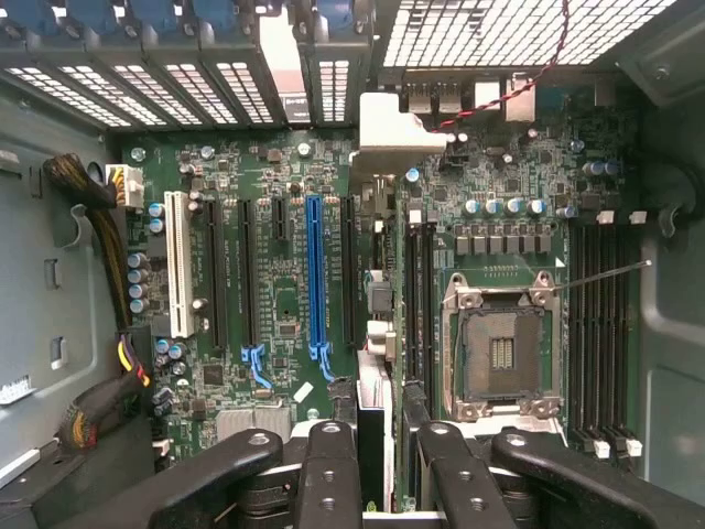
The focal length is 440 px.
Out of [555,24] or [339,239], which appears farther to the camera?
[339,239]

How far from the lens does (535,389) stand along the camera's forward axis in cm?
27.4

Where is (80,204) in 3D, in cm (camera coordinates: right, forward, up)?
(-13.6, 21.6, 3.3)

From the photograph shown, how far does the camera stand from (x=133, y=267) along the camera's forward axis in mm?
257

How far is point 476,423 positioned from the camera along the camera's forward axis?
26.8 centimetres

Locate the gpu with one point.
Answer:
[377,331]

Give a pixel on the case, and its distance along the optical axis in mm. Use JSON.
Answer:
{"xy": [329, 83], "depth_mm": 192}

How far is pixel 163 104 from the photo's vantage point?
21.1 centimetres

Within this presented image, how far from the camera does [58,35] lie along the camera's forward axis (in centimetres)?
15.2

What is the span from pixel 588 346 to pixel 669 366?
44mm

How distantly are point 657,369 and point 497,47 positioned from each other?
0.215 meters

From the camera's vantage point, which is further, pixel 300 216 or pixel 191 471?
pixel 300 216

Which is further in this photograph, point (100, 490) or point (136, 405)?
point (136, 405)

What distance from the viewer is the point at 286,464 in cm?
9.9

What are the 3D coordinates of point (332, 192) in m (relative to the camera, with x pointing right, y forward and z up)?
(-0.012, 0.266, 0.048)

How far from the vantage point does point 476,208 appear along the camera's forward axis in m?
0.263

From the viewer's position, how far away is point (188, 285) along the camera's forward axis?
0.259 meters

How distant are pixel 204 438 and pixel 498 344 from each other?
0.193m

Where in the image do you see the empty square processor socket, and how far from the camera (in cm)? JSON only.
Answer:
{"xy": [502, 353], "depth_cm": 27.3}

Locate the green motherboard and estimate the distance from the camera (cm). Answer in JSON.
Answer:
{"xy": [274, 320], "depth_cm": 26.8}

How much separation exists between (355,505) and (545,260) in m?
0.237
